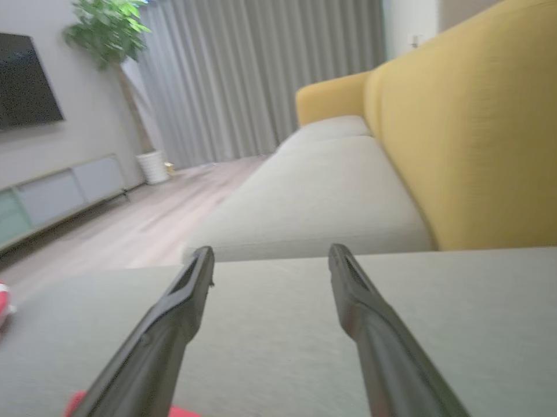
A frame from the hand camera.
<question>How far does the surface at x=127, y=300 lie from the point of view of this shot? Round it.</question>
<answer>41 centimeters</answer>
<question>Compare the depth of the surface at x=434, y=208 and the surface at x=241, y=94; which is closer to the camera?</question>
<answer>the surface at x=434, y=208</answer>
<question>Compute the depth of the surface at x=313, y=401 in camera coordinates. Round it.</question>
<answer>21 centimeters</answer>
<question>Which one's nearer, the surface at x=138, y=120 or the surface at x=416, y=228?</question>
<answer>the surface at x=416, y=228</answer>
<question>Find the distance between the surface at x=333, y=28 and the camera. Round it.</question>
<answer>333 centimeters</answer>
